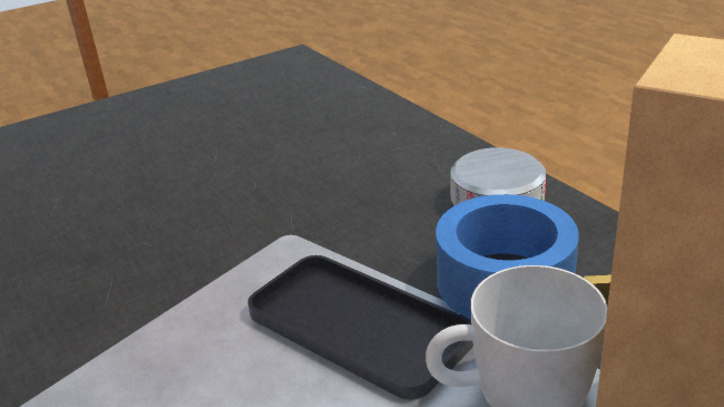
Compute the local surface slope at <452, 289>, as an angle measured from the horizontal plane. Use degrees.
About 90°

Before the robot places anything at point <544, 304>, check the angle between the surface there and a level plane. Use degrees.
About 85°

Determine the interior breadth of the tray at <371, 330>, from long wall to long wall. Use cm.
About 8 centimetres

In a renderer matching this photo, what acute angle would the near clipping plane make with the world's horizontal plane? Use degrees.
About 59°

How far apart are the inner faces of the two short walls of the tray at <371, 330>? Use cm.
About 16 centimetres

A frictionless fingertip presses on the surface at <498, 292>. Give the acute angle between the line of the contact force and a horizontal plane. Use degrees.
About 3°

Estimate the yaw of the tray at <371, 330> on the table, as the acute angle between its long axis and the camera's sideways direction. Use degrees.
About 40°

